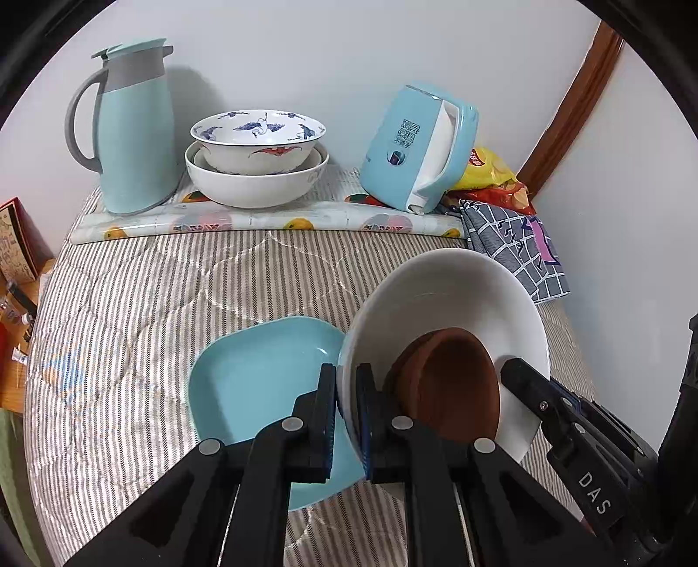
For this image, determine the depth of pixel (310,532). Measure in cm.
15.9 cm
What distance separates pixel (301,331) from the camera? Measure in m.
0.229 m
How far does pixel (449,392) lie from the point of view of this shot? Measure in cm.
13.1 cm
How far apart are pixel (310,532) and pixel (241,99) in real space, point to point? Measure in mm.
548 mm
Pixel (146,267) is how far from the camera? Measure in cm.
24.4 cm
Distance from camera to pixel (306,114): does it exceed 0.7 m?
No
